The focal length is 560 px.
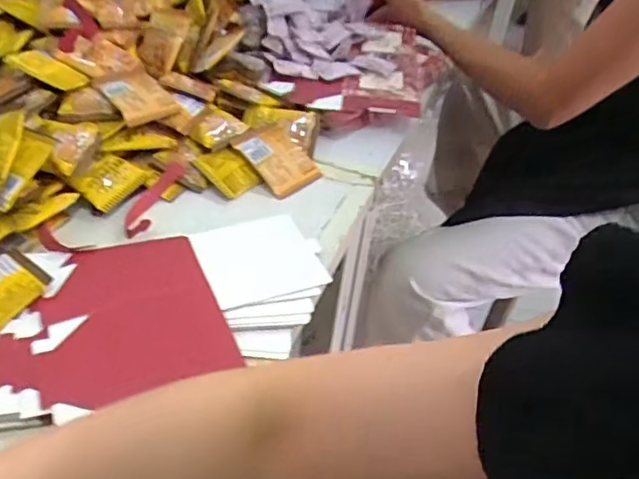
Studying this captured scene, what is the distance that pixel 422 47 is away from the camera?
2.802ft

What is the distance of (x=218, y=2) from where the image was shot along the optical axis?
0.781 m

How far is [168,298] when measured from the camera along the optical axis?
1.592 feet

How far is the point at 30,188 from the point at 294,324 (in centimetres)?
29.6

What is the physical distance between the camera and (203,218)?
1.931 ft

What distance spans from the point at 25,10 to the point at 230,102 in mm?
292

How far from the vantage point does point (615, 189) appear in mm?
884

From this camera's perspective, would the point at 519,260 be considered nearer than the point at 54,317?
No

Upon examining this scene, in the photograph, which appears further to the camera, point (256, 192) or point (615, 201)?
point (615, 201)

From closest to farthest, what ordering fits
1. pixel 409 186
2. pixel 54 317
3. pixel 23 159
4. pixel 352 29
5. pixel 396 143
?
pixel 54 317 → pixel 23 159 → pixel 396 143 → pixel 352 29 → pixel 409 186

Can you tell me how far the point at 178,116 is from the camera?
2.054 feet

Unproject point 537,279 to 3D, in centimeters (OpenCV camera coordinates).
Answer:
(33.2, 6.1, 89.7)

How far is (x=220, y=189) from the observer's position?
609 mm

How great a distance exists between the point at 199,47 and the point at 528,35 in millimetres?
2177

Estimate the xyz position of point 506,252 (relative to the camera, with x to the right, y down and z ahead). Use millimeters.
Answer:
(279, 19, 876)

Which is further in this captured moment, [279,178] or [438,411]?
[279,178]

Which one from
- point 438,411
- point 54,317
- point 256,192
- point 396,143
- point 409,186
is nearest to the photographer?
point 438,411

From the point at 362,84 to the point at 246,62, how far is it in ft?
0.524

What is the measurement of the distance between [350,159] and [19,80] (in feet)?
1.254

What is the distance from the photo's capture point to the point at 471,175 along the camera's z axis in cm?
142.8

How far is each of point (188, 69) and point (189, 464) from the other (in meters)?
0.578

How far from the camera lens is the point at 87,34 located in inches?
26.16

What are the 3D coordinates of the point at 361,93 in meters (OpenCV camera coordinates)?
(0.054, -0.193, 0.741)
